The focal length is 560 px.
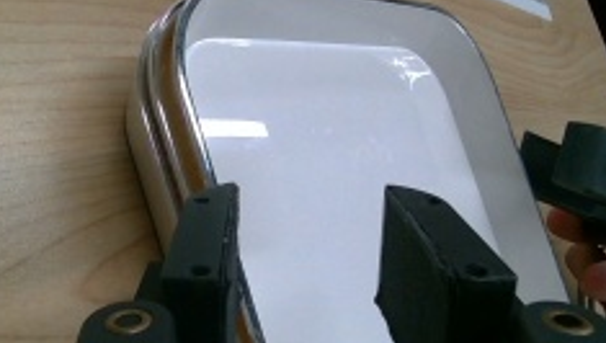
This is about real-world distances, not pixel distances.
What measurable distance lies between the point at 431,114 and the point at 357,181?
0.188ft

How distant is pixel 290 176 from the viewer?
0.562 ft

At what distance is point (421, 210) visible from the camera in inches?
3.53

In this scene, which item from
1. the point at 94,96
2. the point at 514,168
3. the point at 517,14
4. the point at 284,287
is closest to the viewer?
the point at 94,96

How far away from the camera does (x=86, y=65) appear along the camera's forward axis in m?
0.137

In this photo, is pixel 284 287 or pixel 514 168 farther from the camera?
pixel 514 168

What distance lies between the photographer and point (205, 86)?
15.8 centimetres

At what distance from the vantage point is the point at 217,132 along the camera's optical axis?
156mm

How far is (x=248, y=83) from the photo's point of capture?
0.558ft

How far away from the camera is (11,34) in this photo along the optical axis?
125mm

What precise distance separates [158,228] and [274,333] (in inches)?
1.63

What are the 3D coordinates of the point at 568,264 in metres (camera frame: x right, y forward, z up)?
(0.123, 0.267, -0.044)

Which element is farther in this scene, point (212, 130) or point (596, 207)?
point (596, 207)

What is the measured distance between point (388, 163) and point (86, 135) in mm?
110

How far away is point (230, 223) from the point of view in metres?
0.088

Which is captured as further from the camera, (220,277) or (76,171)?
(76,171)

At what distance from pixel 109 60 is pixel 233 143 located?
0.040 m

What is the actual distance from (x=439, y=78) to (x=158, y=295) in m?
0.190

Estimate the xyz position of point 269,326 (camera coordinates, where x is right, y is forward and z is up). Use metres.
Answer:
(-0.009, 0.144, -0.041)

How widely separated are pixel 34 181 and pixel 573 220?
9.21 inches

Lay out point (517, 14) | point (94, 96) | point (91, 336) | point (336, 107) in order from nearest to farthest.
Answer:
point (91, 336), point (94, 96), point (336, 107), point (517, 14)

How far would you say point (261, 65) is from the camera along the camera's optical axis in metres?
0.176

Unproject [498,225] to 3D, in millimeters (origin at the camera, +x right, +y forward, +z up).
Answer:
(78, 229, -22)
